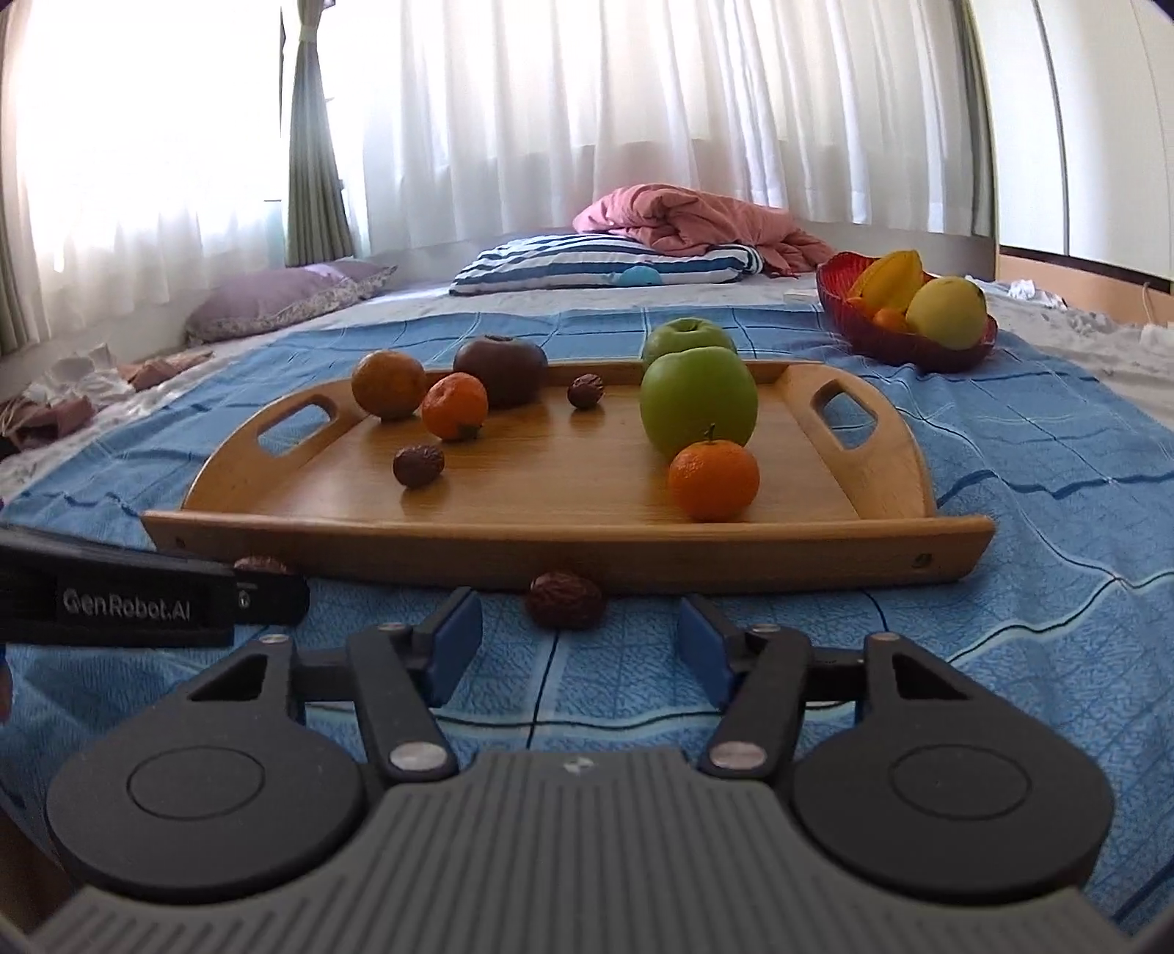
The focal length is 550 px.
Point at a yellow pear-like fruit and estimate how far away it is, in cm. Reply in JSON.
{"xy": [947, 310], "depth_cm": 42.2}
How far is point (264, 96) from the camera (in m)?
1.381
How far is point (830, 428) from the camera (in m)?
0.281
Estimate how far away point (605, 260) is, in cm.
114.5
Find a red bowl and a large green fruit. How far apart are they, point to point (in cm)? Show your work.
Red bowl: at (886, 346), depth ≈ 46.2 cm
Large green fruit: at (695, 389), depth ≈ 24.1 cm
Gap across the image ≈ 25.7 cm
Depth gap = 46.2 - 24.1 = 22.1 cm
Distance = √(gap across the image² + depth gap²) = √(25.7² + 22.1²) = 33.9 cm
